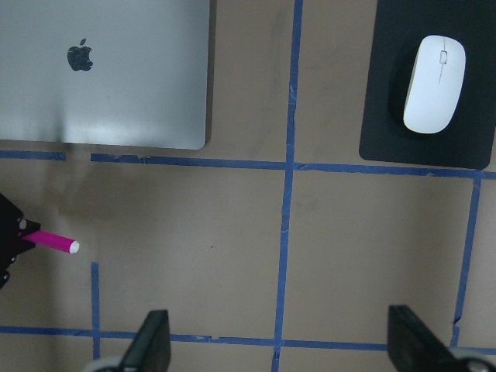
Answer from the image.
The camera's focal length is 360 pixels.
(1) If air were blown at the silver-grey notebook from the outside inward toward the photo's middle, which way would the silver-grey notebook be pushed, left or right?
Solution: right
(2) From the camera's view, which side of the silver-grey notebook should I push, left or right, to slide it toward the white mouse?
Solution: left
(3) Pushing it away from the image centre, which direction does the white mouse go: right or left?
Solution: right
